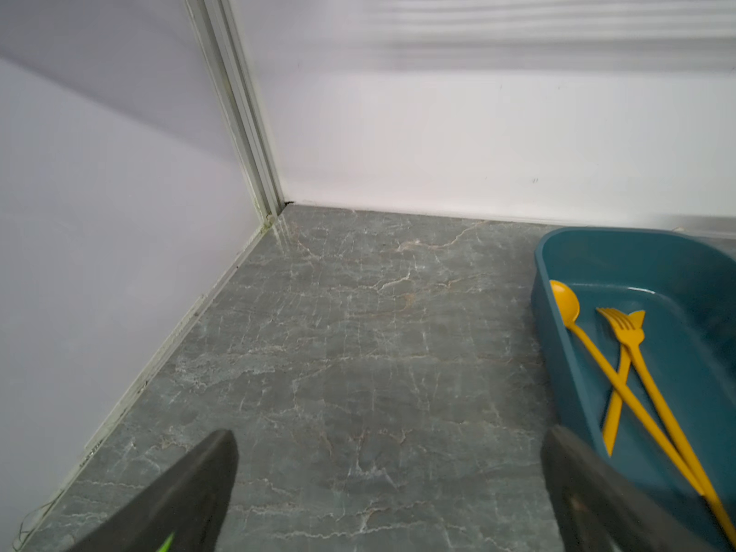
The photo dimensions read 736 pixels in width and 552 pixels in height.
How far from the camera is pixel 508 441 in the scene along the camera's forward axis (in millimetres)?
231

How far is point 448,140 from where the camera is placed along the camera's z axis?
0.41m

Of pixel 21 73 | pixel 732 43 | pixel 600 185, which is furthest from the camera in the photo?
pixel 600 185

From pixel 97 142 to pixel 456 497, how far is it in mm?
397

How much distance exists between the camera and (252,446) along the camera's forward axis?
0.820ft

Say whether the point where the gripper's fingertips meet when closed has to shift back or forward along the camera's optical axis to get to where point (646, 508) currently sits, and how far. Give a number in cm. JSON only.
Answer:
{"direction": "back", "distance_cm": 3.7}

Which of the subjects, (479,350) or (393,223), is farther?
(393,223)

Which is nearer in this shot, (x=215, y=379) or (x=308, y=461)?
(x=308, y=461)

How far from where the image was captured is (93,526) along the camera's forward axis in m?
0.23

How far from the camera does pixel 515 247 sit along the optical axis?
38.0 cm

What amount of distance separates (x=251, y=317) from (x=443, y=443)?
0.23 meters

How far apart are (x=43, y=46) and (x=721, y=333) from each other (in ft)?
1.90

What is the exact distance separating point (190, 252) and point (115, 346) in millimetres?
123

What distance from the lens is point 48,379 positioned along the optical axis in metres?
0.26

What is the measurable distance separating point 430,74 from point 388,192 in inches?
6.29

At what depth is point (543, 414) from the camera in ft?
0.79

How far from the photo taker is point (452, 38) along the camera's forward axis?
0.34m

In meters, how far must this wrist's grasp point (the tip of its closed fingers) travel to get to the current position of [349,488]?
0.16

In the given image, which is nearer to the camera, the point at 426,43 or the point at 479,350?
the point at 479,350

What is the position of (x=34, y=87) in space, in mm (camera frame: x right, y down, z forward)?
(-247, -131, 242)

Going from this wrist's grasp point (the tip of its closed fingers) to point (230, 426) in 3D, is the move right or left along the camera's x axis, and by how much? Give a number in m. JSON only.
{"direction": "left", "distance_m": 0.117}

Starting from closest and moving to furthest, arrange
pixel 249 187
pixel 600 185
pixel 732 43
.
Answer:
1. pixel 732 43
2. pixel 600 185
3. pixel 249 187

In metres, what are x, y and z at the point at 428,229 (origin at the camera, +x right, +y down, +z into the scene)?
(0.084, -0.060, 0.423)

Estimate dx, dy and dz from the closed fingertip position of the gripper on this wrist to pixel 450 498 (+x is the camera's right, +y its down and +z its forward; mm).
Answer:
(53, 92, 117)

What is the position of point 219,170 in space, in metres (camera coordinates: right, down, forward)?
(-0.197, -0.133, 0.425)

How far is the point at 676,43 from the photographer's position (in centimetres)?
29.7
